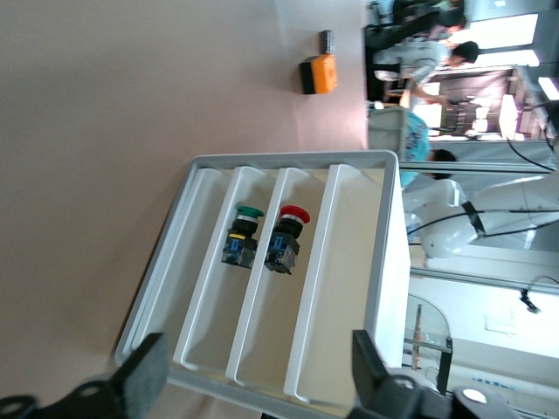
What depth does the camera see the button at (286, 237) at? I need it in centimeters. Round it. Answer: 39cm
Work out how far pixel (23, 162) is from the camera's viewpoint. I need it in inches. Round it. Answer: 12in
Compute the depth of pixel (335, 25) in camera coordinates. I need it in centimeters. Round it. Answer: 103cm
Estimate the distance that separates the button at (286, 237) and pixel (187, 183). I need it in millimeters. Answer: 174mm
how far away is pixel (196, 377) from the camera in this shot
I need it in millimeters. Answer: 345mm
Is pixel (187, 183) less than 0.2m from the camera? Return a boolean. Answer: False
